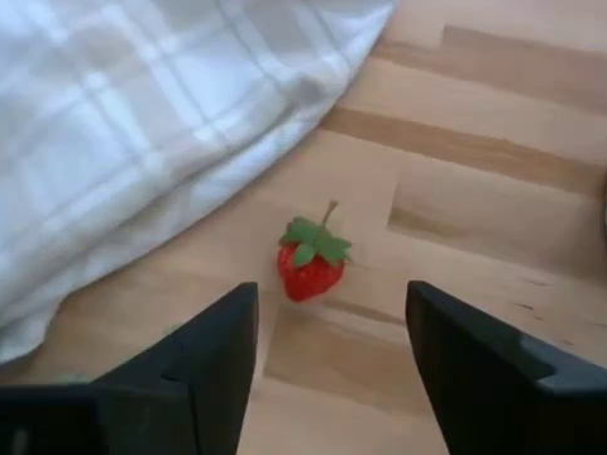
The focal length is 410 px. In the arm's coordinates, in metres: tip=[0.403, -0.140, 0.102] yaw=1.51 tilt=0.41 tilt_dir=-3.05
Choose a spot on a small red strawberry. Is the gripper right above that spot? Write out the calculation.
Small red strawberry: at (314, 253)
Going straight down, the gripper lands at: (334, 276)
Gap right in the picture: about -0.009 m
Gap up in the picture: about 0.011 m
Picture right, in the arm's axes = (cos(yaw), sin(yaw)) = (cos(1.51), sin(1.51)) = (0.061, 0.998)
Picture up, in the arm's axes = (-sin(yaw), cos(yaw)) = (-0.998, 0.061)
Move = gap right * picture right + gap up * picture up = -0.009 * (0.061, 0.998) + 0.011 * (-0.998, 0.061) = (-0.012, -0.008) m
Goal = tip + move = (0.403, -0.140) + (-0.012, -0.008) = (0.391, -0.148) m
Distance to move = sqrt((-0.012)^2 + (-0.008)^2) = 0.014 m
Lined up (within 0.02 m)? 0.014 < 0.02, so yes
